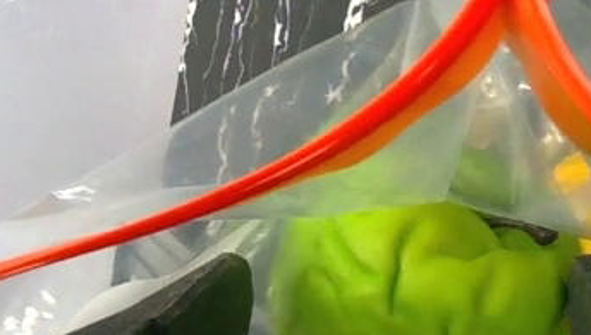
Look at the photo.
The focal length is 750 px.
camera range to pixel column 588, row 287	0.123 m
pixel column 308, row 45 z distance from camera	0.499 m
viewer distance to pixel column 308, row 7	0.502 m
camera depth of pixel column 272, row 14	0.544 m
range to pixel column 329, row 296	0.149 m
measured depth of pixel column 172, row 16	0.691 m
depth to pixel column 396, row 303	0.146 m
